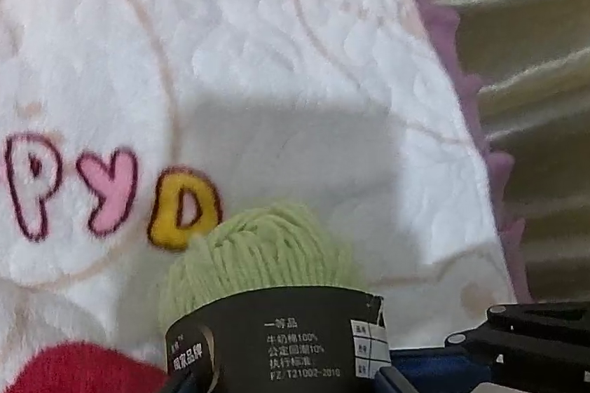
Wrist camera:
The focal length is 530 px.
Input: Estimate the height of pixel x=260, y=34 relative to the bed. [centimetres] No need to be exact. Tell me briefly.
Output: Its height is 0 cm.
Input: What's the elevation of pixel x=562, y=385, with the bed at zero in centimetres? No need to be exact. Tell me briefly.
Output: It's 12 cm up.
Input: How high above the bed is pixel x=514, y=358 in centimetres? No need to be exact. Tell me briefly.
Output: It's 10 cm up.
